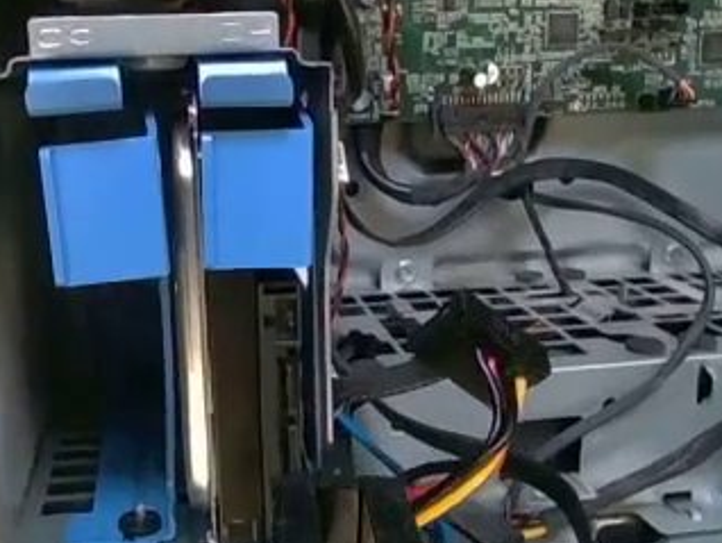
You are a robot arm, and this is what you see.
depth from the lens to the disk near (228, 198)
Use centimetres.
16.6 cm

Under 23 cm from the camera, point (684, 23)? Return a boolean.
False

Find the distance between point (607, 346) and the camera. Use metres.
0.274 m

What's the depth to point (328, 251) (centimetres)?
17.8 cm

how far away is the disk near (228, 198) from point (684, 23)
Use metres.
0.226 m

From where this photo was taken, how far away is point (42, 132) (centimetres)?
15.6 cm

